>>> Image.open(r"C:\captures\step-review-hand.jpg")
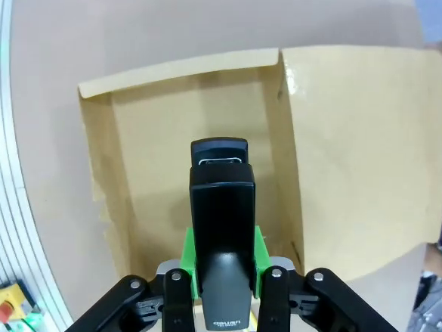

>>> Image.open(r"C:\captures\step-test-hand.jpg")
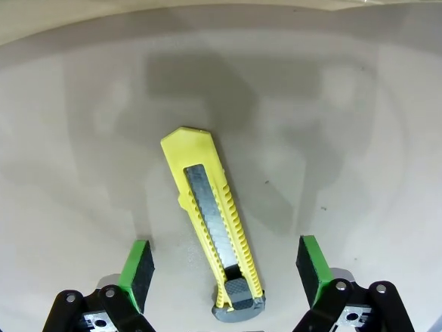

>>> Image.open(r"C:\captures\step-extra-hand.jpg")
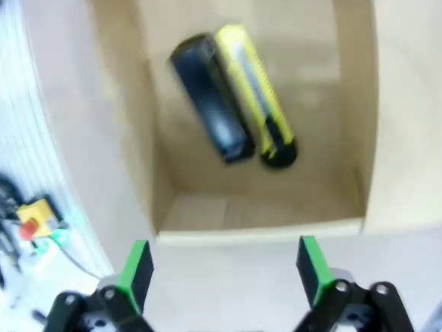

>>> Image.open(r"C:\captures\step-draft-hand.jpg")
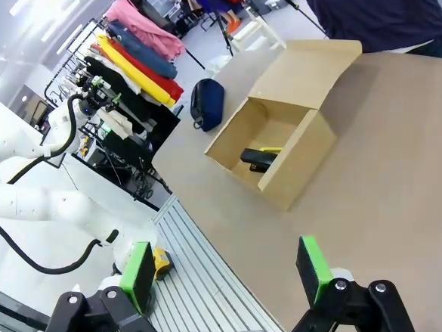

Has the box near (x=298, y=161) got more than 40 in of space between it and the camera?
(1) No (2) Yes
(1)

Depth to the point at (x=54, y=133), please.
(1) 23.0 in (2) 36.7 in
(2)

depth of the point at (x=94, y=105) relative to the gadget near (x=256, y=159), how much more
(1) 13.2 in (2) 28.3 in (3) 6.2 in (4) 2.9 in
(1)

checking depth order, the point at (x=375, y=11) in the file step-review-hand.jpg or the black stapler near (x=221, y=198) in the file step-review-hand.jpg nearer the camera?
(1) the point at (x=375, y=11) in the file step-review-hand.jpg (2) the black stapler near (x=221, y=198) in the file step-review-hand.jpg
(2)

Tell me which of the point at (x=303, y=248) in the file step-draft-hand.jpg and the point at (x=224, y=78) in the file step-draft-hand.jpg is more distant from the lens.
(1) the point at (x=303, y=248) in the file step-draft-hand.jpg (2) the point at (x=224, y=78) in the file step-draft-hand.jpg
(2)

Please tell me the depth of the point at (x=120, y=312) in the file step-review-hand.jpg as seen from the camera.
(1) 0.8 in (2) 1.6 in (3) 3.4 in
(3)

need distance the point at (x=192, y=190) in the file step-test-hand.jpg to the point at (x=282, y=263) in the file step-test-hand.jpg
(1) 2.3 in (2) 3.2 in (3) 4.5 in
(2)

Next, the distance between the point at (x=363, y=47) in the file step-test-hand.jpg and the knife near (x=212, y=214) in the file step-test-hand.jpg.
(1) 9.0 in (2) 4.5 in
(2)

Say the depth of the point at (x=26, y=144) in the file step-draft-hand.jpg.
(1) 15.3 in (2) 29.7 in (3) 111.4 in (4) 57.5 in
(2)

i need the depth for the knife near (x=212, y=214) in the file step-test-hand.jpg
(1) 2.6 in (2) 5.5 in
(2)

